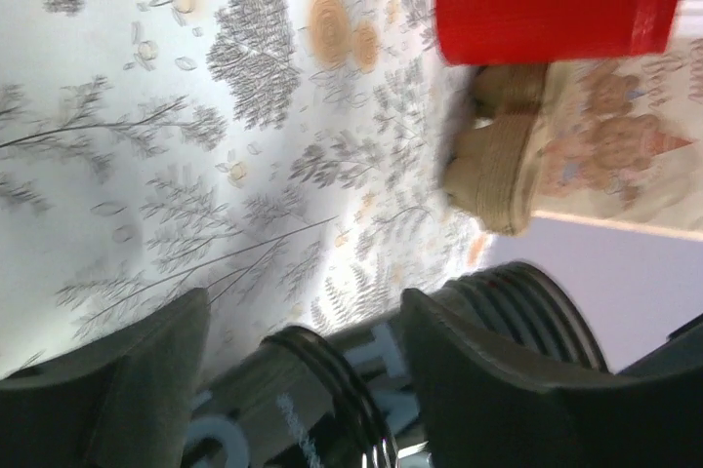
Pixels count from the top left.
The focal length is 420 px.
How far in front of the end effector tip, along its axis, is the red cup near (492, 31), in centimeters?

It's 24.5 centimeters.

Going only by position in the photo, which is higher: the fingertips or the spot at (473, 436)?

The fingertips are higher in the photo.

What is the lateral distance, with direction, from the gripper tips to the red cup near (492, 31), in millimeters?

140 millimeters to the right, roughly.

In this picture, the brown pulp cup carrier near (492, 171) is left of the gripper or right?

Looks like right.

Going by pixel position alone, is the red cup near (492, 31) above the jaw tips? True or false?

True.

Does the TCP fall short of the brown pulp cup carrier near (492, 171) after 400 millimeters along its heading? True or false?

false

